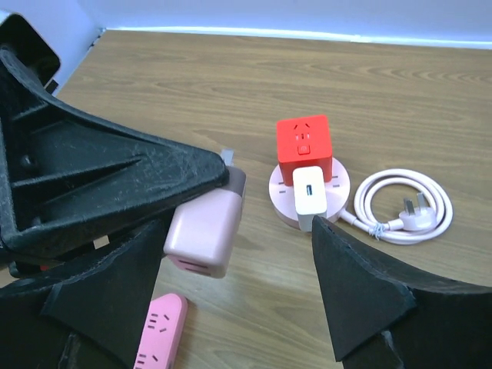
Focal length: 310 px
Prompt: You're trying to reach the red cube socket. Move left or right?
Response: Right

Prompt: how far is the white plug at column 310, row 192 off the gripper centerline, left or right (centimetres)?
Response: Right by 7 cm

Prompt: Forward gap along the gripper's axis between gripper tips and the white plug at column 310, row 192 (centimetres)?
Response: 12 cm

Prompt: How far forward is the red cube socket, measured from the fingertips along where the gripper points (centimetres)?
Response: 18 cm

